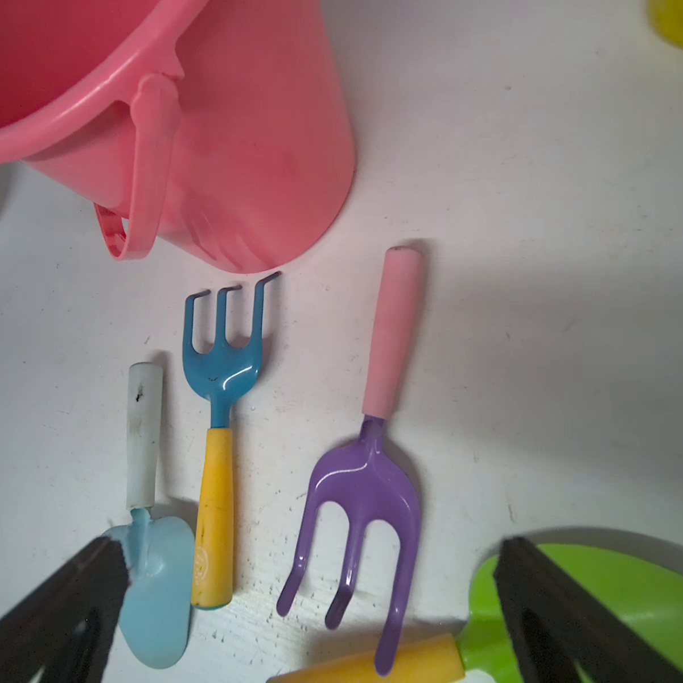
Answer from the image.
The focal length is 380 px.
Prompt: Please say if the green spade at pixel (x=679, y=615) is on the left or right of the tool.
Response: right

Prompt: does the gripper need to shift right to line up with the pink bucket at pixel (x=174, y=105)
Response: Nope

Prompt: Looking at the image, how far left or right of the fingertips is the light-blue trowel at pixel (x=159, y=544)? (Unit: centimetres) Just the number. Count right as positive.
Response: -10.3

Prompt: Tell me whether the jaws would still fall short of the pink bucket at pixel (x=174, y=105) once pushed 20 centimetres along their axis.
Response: Nope

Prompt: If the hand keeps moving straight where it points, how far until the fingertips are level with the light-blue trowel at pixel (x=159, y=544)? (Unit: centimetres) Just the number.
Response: 10.8

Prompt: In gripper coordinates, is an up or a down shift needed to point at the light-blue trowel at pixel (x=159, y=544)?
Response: down

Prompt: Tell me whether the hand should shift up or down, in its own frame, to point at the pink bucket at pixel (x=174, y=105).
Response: up

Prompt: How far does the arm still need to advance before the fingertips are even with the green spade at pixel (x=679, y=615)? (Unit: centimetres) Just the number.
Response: 3.5

